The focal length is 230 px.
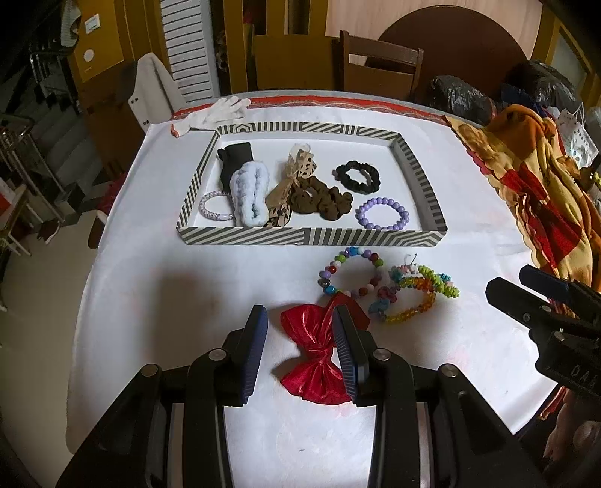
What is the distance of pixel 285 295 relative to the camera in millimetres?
240

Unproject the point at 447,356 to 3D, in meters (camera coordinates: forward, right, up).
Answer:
(0.206, 0.167, -0.119)

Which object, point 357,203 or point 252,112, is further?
point 252,112

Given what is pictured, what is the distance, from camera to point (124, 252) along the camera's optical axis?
10.08 inches

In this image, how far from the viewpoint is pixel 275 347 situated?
0.698 ft

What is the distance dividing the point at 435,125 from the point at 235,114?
513 millimetres

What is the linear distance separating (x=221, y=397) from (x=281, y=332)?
0.16 m

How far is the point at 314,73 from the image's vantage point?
77.0cm

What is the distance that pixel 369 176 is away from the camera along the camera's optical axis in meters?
0.34

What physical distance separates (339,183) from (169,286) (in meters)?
0.27

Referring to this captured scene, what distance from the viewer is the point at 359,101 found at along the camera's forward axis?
1.640ft

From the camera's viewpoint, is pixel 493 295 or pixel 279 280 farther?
pixel 279 280

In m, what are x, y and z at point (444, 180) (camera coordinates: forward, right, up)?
(0.357, 0.267, 0.133)

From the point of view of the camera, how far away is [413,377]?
0.07 metres

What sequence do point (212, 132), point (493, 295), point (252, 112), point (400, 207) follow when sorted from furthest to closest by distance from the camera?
1. point (252, 112)
2. point (212, 132)
3. point (400, 207)
4. point (493, 295)

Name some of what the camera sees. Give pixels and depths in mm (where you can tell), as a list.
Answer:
- white-covered bench [150, 300]: 226 mm
- black cloth [235, 160]: 295 mm
- purple bead bracelet [383, 214]
- white glove [214, 115]: 422 mm
- thin pink band [210, 207]
- striped tray [312, 237]: 255 mm

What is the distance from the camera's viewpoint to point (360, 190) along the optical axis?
0.31m

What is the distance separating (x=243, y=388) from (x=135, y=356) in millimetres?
222
